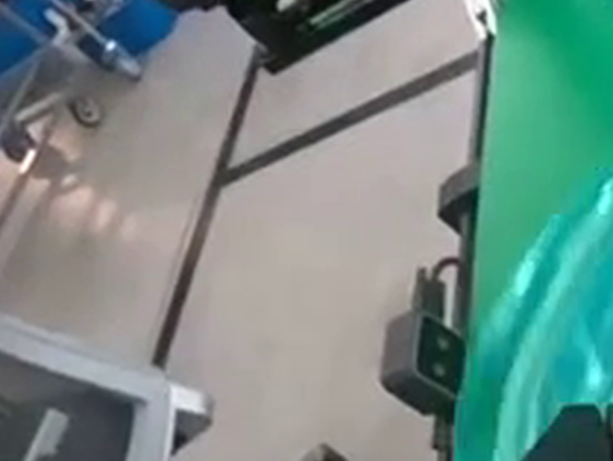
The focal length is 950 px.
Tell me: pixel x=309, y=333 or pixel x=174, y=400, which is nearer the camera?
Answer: pixel x=174, y=400
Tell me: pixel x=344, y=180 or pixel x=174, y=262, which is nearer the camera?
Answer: pixel x=344, y=180
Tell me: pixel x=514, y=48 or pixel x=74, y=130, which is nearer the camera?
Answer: pixel x=514, y=48
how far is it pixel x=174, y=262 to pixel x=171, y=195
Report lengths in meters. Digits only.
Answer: 0.34
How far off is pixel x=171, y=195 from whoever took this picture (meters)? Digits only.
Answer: 3.03
